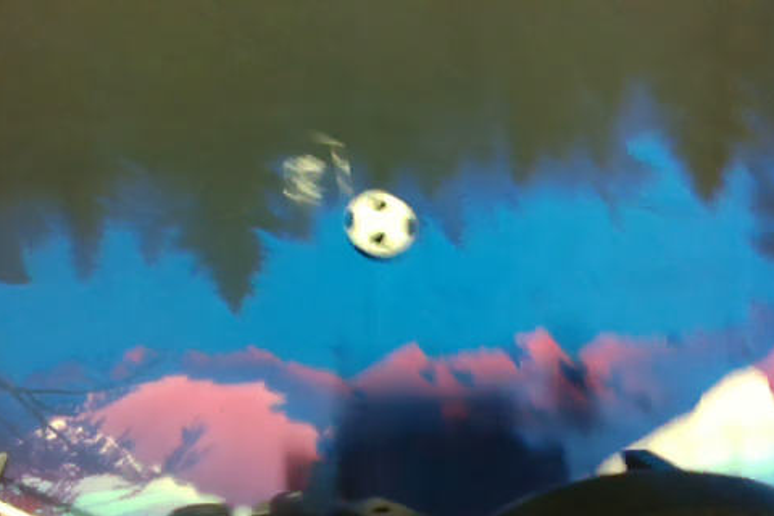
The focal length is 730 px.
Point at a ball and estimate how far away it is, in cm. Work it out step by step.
Position in the image: (382, 224)
Edge pixels: (356, 248), (403, 201)
Apparent size = √((403 − 356)² + (248 − 201)²) = 66 px
True size ≈ 3.6 cm
Distance = focal length × true size ÷ apparent size = 730 × 3.6 ÷ 66 = 39.8 cm
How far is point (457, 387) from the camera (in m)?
0.429
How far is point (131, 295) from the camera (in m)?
0.423
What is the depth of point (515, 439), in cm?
43.1
